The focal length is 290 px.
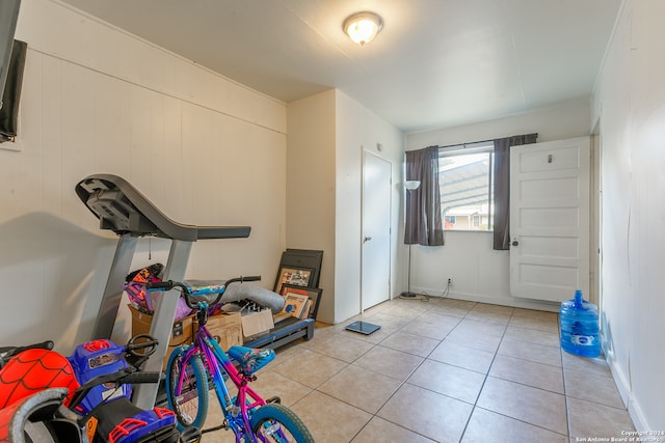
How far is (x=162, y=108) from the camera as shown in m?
2.65

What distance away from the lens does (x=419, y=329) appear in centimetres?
338

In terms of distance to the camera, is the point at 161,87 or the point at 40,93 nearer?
the point at 40,93

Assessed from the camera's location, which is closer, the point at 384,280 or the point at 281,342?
the point at 281,342

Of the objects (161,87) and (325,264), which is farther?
(325,264)

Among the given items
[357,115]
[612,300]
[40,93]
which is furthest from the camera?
[357,115]

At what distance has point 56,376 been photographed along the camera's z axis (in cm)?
109

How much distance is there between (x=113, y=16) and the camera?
7.30ft

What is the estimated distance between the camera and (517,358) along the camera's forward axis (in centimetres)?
268

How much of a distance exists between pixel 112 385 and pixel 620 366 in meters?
3.31

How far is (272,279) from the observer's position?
3.73m

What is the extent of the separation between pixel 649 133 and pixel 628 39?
0.93 metres

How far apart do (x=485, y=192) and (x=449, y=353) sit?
274 cm

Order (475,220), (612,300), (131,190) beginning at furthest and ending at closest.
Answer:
(475,220) > (612,300) > (131,190)

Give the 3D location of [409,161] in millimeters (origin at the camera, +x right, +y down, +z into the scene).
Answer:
(1317, -1025, 4996)

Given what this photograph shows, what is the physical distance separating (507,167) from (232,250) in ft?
12.7

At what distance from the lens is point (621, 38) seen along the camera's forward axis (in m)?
2.15

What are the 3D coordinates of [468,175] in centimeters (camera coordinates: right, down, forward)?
(216, -73, 467)

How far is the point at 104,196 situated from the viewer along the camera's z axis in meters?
1.69

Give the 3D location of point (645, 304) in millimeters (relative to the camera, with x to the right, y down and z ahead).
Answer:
(1734, 460, 1625)

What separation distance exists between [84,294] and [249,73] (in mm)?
2484

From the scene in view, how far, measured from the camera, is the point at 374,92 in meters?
3.59

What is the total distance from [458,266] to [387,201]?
1550mm
